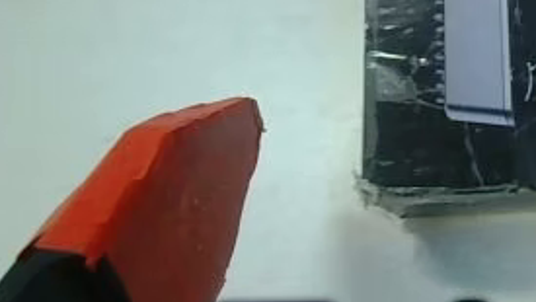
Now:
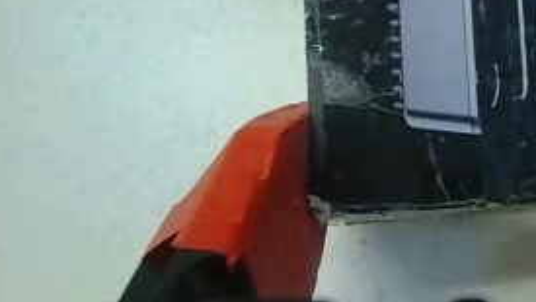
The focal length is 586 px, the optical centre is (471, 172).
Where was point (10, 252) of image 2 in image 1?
hidden
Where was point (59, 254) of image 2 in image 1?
hidden
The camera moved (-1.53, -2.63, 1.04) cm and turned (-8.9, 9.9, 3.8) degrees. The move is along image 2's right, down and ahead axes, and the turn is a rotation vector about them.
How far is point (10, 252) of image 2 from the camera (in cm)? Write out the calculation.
In image 1: hidden, so can't triangulate
Depth by eye ≈ 12.4 cm
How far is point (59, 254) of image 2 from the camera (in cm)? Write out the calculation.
In image 1: hidden, so can't triangulate
Depth by eye ≈ 12.4 cm
